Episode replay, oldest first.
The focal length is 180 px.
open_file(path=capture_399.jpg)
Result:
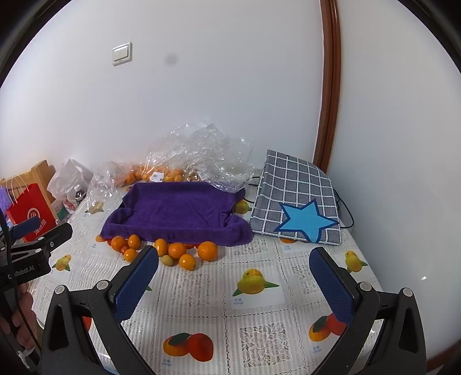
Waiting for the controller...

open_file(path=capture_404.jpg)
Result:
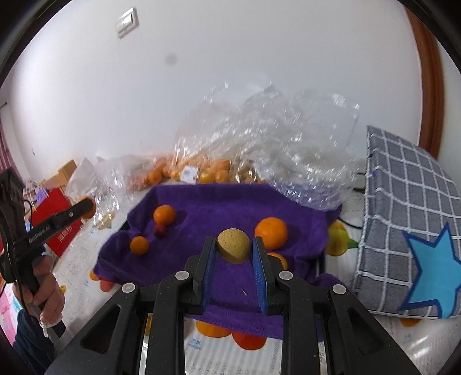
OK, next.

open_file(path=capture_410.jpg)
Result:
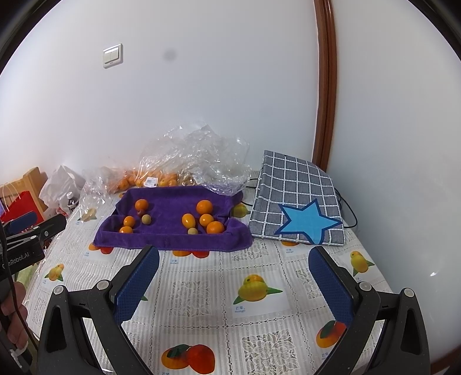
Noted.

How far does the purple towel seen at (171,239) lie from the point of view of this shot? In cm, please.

36.8 centimeters.

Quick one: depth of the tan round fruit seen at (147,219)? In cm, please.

43.4 centimeters.

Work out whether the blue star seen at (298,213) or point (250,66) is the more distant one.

Point (250,66).

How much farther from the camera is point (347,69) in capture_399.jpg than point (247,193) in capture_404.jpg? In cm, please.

12.4 centimeters.

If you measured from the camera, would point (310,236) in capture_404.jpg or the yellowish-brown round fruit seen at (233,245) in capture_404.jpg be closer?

The yellowish-brown round fruit seen at (233,245) in capture_404.jpg.

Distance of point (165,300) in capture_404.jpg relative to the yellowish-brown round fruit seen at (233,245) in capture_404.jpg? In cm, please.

6.0 centimeters.

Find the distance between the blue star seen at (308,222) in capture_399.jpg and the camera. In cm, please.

42.3 centimeters.

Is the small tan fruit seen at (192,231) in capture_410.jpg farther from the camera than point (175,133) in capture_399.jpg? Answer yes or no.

No.

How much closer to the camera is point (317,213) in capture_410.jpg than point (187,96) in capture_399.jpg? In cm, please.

13.7 centimeters.

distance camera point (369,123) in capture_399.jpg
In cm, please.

39.6 centimeters.

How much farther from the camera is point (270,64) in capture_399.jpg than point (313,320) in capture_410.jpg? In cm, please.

29.2 centimeters.

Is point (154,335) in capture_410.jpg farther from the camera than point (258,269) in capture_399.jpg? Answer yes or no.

No.

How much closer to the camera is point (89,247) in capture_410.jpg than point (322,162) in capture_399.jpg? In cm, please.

33.7 centimeters.

